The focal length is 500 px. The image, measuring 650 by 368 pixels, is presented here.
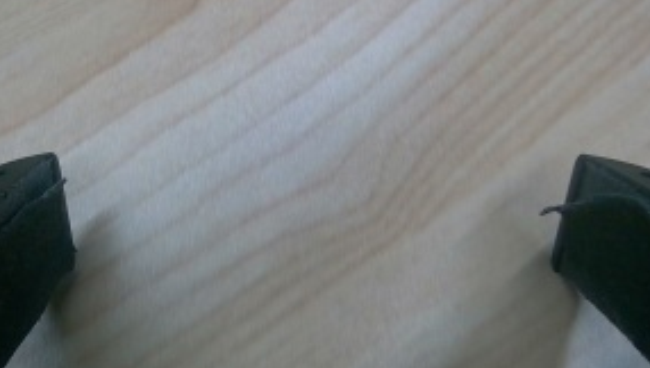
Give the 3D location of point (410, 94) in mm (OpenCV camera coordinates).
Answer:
(19, -20, 113)

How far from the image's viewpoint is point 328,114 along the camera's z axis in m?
0.109

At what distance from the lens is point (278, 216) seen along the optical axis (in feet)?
0.324

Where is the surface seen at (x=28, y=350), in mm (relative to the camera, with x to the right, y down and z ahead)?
(-53, 30, 83)

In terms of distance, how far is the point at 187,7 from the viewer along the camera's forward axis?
0.382ft

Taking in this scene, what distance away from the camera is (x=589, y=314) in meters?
0.098

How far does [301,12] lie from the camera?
0.120 meters

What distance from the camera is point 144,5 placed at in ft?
0.379

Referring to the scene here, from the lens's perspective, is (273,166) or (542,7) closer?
(273,166)

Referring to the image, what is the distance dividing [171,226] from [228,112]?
2.8 centimetres

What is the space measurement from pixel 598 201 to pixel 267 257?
0.057 meters

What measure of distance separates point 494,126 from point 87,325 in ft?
0.305

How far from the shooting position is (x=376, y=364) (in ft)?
0.295

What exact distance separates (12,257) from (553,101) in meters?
0.112

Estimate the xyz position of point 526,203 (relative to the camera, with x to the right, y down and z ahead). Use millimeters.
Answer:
(41, 4, 106)

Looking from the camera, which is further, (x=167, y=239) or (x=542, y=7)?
(x=542, y=7)

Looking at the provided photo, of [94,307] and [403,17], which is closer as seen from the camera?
[94,307]

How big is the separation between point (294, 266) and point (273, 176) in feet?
0.064

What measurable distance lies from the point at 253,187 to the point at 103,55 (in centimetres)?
4.8

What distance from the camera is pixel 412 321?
94 mm

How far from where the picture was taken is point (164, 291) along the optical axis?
0.090 m
